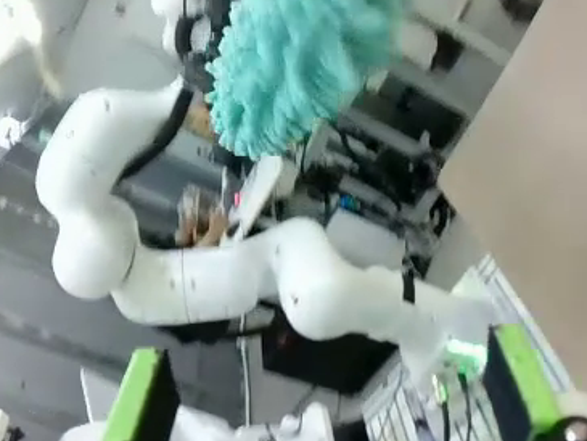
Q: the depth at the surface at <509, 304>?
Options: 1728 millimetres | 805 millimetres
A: 805 millimetres
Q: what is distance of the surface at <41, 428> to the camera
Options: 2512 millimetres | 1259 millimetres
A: 2512 millimetres
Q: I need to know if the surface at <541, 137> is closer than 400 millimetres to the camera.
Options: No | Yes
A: No
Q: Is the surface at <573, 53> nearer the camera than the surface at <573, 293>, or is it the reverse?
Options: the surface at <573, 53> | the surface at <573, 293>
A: the surface at <573, 293>
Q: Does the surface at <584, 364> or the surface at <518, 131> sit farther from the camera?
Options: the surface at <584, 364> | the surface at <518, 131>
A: the surface at <518, 131>
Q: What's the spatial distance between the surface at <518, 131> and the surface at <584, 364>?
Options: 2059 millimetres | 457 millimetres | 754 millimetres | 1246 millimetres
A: 457 millimetres
